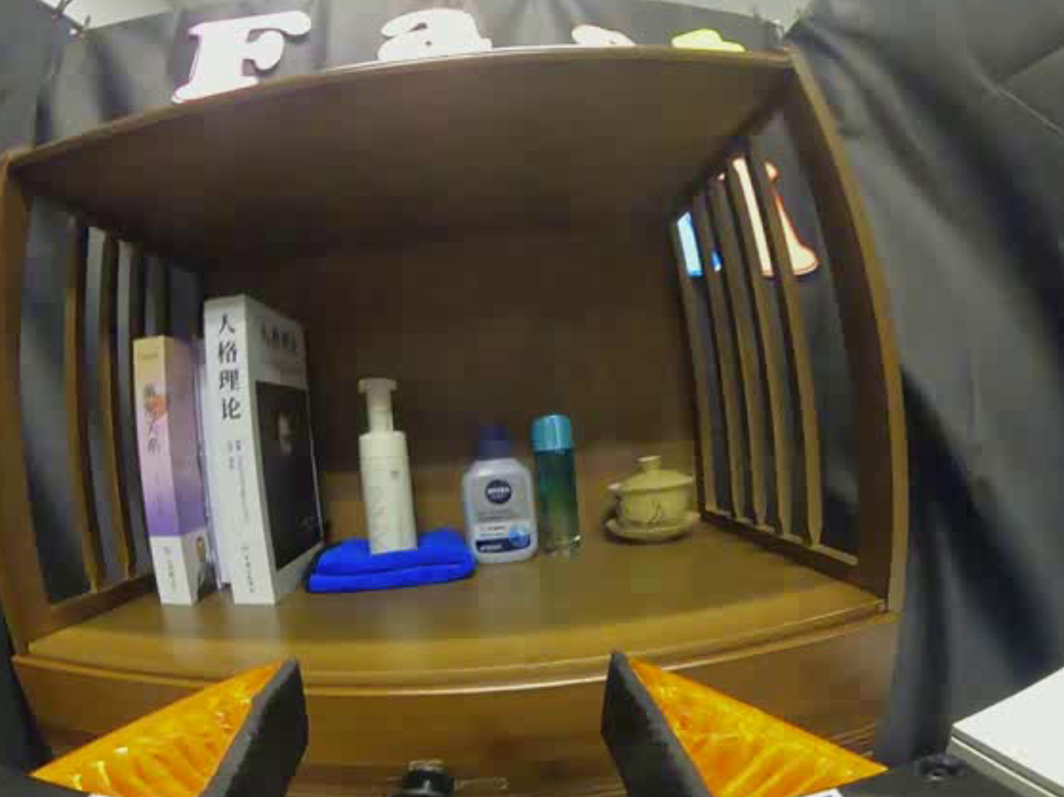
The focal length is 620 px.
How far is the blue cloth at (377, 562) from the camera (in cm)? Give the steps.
Real size ≈ 12.6 cm
Edge pixels: (313, 570), (470, 552)
Size in the image = √((470 − 313)² + (570 − 552)²) = 158 px
Distance from the camera = focal length × real size ÷ size in the image = 620 × 12.6 ÷ 158 = 49.4 cm
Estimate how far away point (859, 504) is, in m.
0.319
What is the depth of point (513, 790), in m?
0.280
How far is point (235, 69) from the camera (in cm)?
113.1
